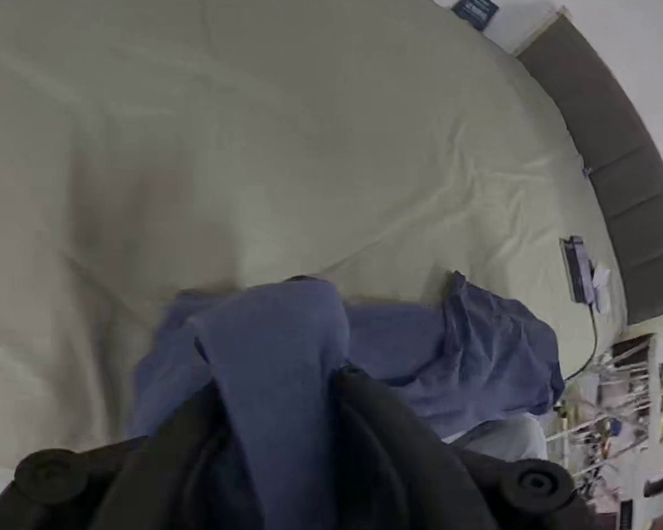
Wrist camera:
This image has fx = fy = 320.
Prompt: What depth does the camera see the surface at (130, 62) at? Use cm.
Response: 23.0 centimeters

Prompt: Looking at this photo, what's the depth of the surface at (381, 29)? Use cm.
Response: 48.1 centimeters

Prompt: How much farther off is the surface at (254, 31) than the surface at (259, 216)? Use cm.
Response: 5.7 centimeters

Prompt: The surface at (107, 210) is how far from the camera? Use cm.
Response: 19.9 centimeters

